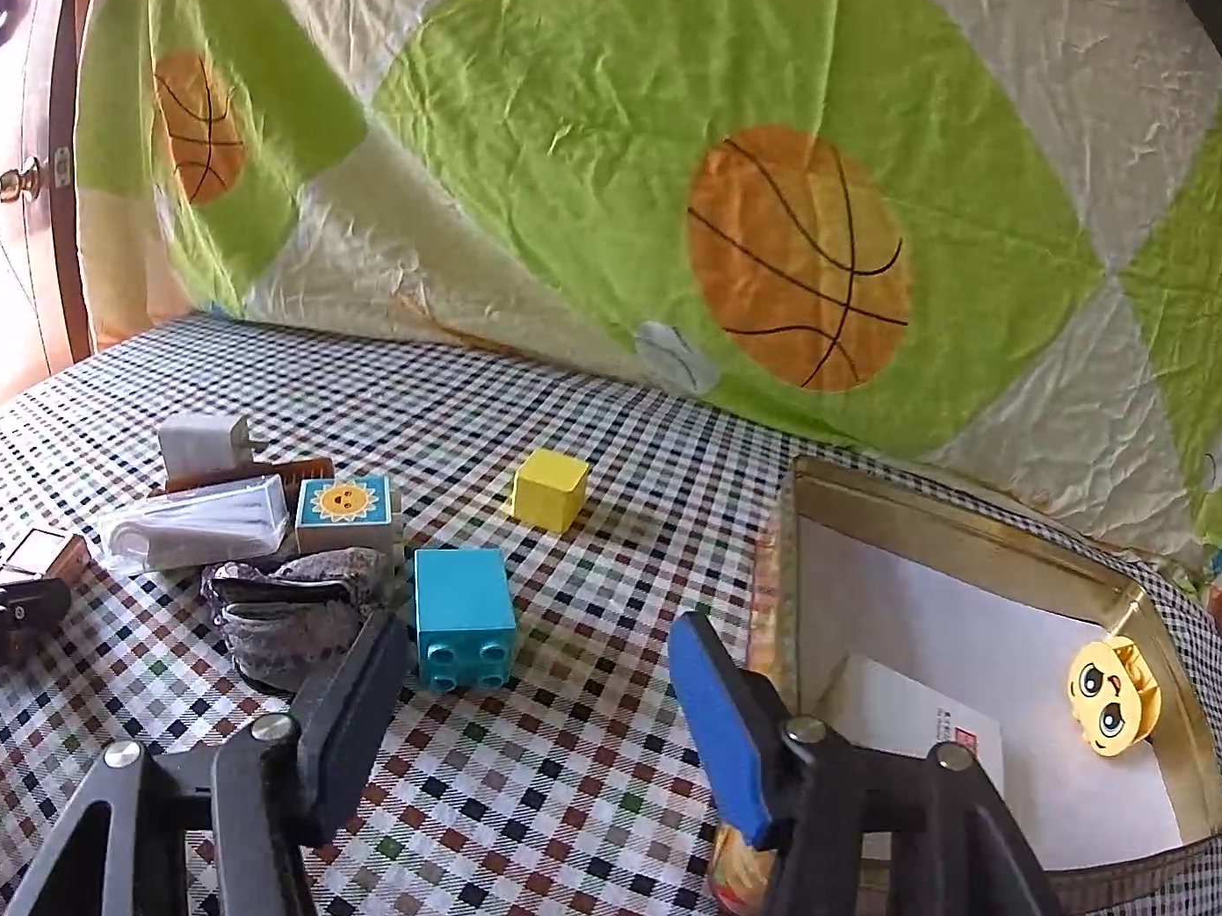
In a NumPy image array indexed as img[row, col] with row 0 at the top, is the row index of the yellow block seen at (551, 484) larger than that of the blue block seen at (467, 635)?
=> no
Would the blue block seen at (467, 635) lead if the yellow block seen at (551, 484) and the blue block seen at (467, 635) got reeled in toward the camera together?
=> yes
